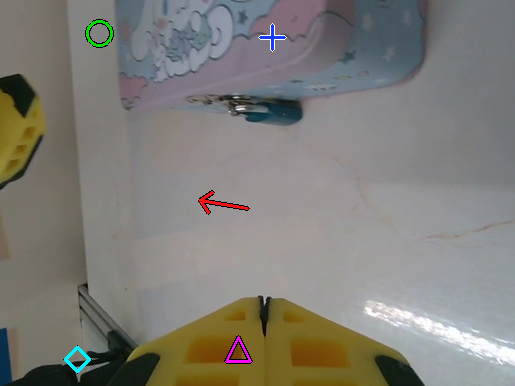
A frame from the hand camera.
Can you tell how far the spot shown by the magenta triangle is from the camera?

~71 mm.

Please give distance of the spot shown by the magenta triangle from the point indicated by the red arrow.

~243 mm.

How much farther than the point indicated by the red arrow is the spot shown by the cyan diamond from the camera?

~413 mm.

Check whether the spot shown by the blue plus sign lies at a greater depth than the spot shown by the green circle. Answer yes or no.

No.

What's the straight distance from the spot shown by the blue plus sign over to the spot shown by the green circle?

~461 mm.

